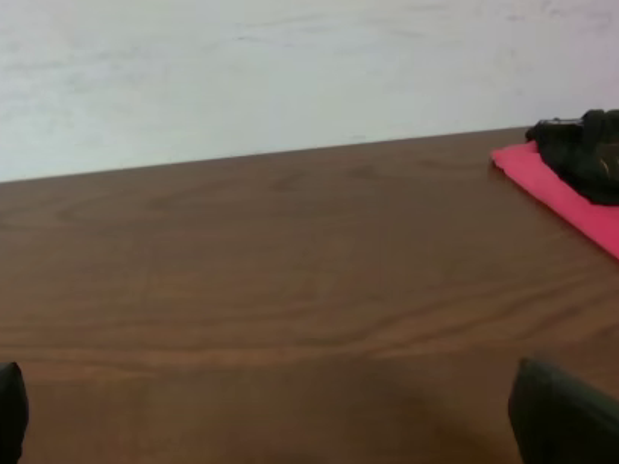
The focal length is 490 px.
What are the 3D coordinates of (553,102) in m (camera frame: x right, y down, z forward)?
(0.274, -0.147, 0.579)

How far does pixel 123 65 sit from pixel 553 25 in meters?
0.464

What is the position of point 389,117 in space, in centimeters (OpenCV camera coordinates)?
(9.1, -13.3, 57.9)

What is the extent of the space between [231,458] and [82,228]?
31.2cm

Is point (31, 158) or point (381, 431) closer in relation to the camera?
point (381, 431)

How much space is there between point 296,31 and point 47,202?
0.338 m

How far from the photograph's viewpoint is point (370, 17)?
0.521 meters

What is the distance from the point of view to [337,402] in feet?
0.959

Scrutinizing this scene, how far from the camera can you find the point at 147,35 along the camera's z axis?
1.689ft

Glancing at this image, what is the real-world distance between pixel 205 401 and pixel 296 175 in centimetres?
29.9

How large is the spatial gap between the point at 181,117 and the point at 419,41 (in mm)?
278

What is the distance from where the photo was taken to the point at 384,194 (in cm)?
49.1

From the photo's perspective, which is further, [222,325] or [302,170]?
[302,170]

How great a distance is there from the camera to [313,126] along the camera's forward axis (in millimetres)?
579

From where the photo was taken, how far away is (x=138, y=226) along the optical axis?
47.5cm

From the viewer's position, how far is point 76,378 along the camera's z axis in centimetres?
31.6

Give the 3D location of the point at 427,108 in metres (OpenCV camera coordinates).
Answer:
(0.134, -0.142, 0.576)

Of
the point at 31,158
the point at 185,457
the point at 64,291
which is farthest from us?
the point at 31,158

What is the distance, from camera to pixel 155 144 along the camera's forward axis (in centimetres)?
57.8

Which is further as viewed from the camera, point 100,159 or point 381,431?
point 100,159

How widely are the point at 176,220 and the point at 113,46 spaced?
215mm

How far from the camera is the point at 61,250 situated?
0.447m

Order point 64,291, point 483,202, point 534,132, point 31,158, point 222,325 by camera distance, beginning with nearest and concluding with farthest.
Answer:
point 222,325 < point 64,291 < point 483,202 < point 534,132 < point 31,158
